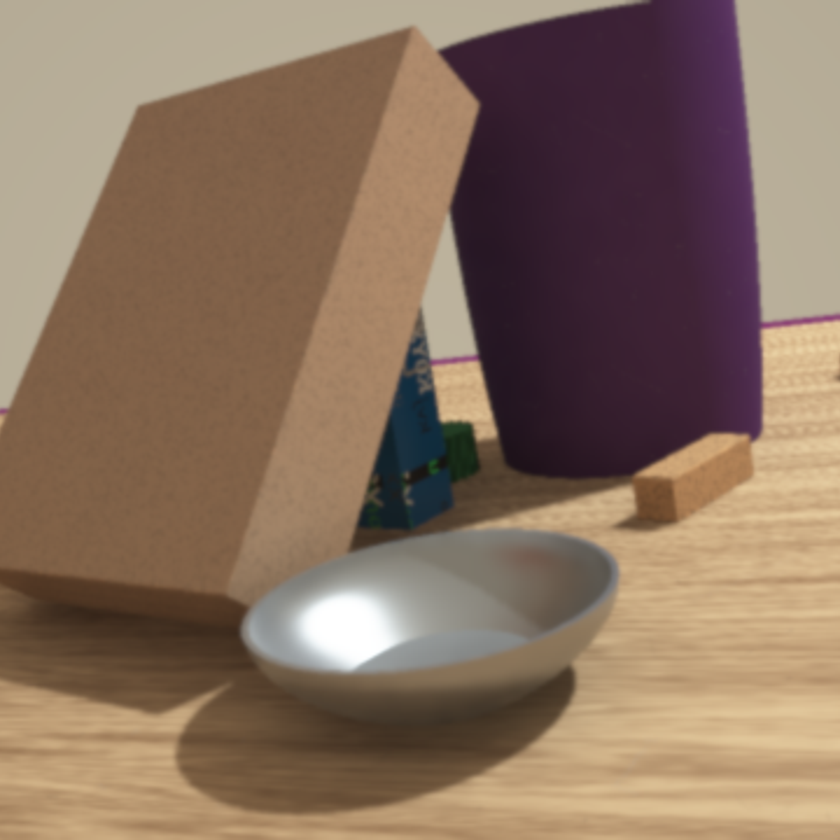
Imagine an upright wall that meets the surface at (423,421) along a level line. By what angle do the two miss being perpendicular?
about 90°

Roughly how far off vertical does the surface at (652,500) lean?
about 0°

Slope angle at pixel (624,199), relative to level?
about 89°

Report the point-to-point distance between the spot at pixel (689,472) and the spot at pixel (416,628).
about 127 mm

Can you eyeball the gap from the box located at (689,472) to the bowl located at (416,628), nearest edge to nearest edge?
about 81 mm

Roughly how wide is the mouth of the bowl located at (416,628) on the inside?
about 94 mm

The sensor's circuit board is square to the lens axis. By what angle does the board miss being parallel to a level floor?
about 79°

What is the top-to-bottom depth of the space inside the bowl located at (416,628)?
about 23 mm

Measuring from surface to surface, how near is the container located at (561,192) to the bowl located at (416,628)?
about 134 mm

